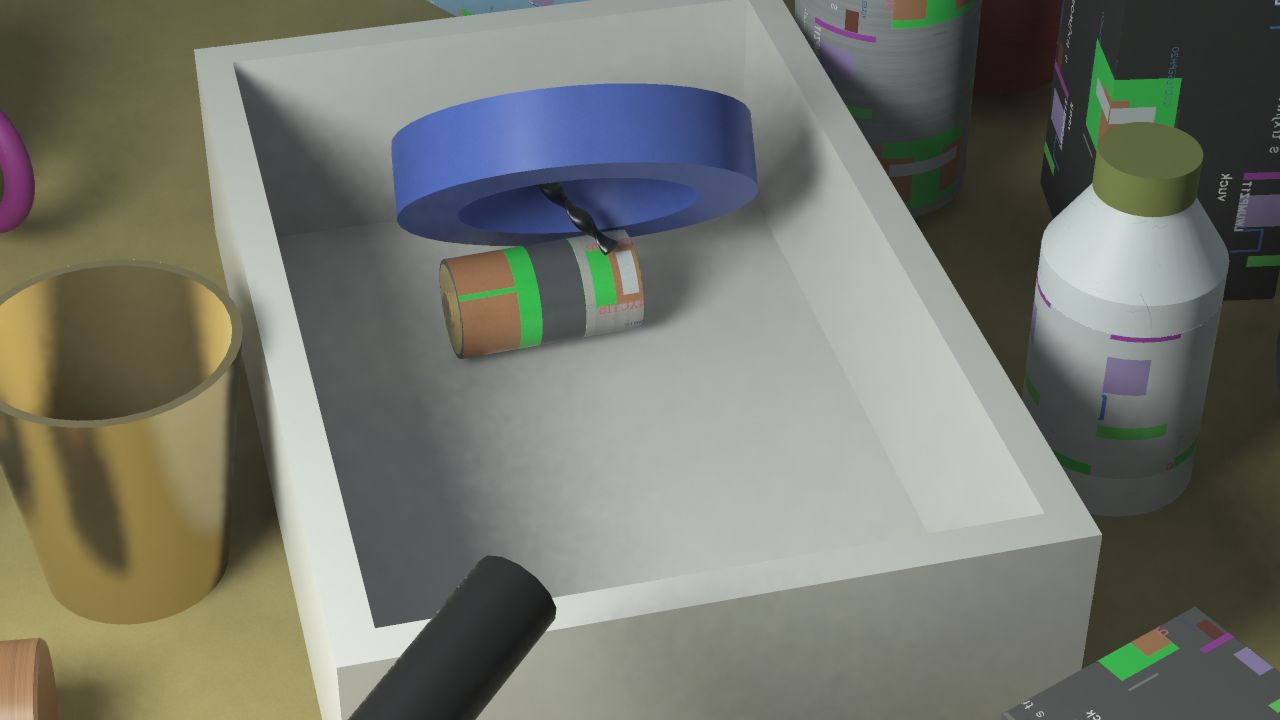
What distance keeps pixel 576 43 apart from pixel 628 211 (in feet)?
0.232

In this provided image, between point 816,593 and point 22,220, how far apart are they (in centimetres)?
34.4

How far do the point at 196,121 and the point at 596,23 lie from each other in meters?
0.175

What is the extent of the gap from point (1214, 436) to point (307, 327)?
29.8cm

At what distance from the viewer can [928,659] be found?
67.6cm

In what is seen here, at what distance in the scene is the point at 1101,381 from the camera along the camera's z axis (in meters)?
0.753

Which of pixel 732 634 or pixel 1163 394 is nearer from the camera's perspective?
pixel 732 634

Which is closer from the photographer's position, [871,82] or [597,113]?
[597,113]

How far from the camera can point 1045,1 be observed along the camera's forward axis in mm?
929

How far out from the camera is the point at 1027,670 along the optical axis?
0.689 metres

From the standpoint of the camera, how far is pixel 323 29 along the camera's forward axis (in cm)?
101.1

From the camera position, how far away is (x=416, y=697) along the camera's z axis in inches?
21.93

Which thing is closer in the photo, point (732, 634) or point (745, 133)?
point (732, 634)

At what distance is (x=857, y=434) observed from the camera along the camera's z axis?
0.809 meters

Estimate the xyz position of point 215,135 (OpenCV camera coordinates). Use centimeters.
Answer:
(-13.5, -7.1, 81.2)

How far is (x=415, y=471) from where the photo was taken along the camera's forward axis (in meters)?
0.794

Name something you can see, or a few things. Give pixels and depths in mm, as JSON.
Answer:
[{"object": "battery", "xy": [540, 294], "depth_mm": 823}, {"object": "bottle", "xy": [1127, 322], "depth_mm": 739}]

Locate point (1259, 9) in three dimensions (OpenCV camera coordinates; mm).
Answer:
(194, -109, 801)
